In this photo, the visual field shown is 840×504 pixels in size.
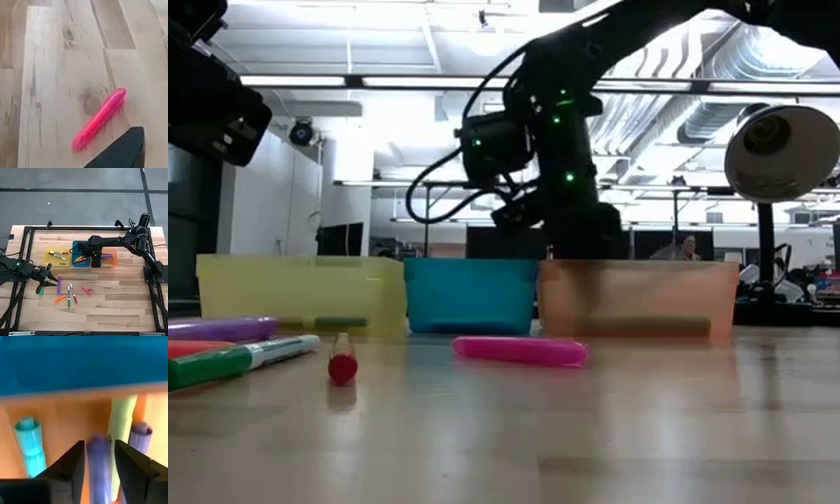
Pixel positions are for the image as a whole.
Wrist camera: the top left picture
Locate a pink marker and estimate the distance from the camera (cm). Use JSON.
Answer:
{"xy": [100, 118], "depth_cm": 32.3}

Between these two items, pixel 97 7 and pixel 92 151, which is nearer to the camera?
pixel 92 151

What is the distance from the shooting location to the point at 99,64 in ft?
1.323

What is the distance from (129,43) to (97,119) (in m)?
0.157

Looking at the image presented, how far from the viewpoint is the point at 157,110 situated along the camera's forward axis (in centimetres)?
34.6

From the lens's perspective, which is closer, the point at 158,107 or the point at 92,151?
the point at 92,151

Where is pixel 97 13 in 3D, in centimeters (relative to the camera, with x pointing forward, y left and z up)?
(50.1, -2.2, 10.1)

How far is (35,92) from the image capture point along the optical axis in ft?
1.178

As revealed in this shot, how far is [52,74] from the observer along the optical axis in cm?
38.3

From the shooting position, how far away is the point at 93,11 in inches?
19.94

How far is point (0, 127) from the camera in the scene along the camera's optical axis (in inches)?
12.57

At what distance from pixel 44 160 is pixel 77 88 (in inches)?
3.84

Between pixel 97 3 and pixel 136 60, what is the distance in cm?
15.1

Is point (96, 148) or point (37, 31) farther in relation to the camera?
point (37, 31)

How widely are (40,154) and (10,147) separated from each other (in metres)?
0.026

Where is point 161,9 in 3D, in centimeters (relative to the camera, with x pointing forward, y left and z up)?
(53.4, -12.1, 11.8)

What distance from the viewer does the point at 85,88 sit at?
0.368 meters

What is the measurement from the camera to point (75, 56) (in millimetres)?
414
